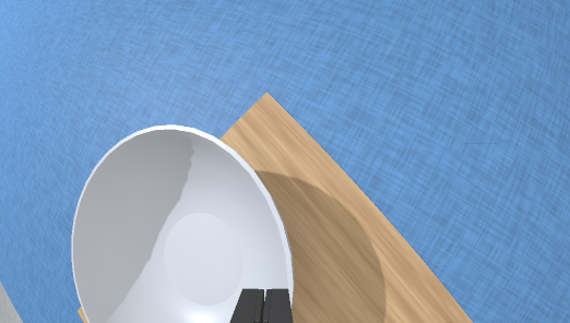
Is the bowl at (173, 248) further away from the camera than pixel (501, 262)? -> Yes
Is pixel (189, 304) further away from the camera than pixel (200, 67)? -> No
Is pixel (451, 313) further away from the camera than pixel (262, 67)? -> No
